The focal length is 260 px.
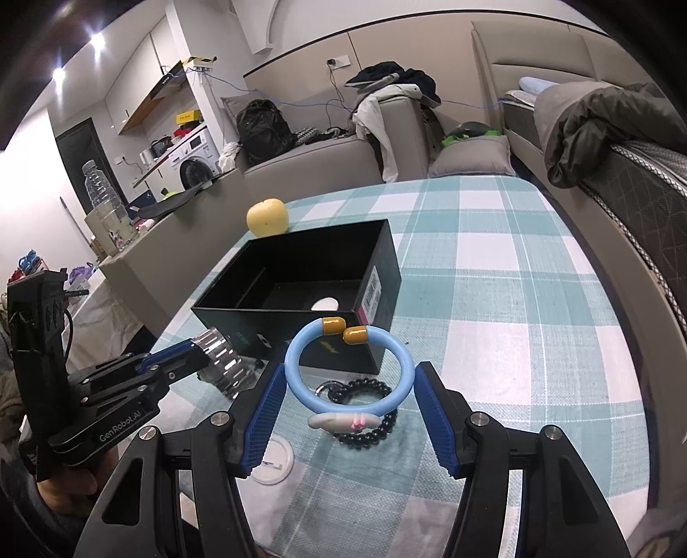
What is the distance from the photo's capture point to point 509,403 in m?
0.150

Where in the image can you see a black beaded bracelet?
[363, 441]

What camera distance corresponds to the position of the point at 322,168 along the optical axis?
4.403 feet

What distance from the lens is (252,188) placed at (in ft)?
5.130

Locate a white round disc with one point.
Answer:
[326, 305]

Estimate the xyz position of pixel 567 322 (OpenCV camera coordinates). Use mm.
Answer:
(188, 22, 173)

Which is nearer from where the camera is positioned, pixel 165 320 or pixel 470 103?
pixel 165 320

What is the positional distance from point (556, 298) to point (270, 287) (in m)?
0.325

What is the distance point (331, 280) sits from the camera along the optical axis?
30.4cm

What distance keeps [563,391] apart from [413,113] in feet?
4.453

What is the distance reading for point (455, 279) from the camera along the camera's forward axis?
0.254 m

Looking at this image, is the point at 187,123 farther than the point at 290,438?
Yes

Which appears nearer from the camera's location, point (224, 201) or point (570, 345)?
point (570, 345)

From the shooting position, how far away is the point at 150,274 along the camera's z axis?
383mm

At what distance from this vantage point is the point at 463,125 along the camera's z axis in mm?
1282

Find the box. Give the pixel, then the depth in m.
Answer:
(301, 275), 0.313 m

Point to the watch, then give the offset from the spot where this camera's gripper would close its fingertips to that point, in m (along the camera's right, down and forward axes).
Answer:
(219, 350), offset (-0.098, 0.003, 0.044)

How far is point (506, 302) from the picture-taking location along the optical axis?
0.213 metres

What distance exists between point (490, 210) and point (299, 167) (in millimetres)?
1306

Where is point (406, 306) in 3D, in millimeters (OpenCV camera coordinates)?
(52, 9, 247)

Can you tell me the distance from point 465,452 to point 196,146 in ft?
7.864

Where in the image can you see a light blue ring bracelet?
(350, 369)

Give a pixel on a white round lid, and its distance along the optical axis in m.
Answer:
(275,462), 0.163 m
